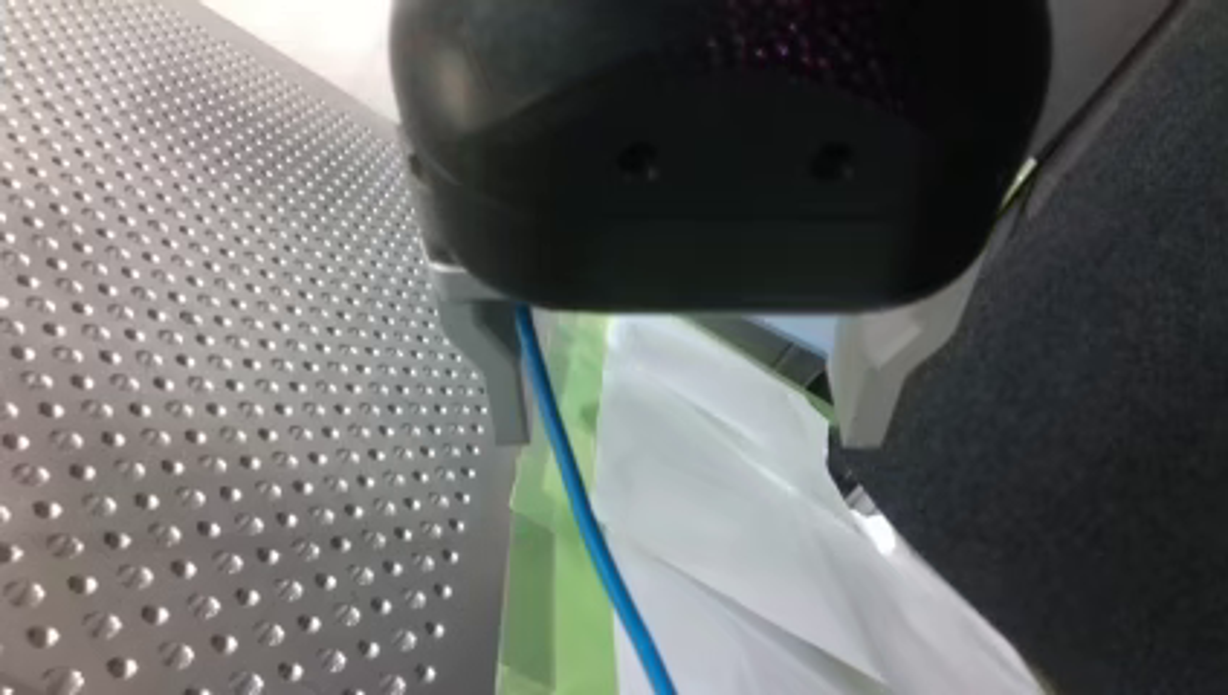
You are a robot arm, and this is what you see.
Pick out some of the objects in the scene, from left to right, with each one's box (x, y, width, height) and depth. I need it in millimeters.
1. perforated metal panel: [0, 0, 510, 695], 317 mm
2. green tape: [498, 316, 119, 379], 339 mm
3. dark gray fabric panel: [834, 0, 394, 695], 649 mm

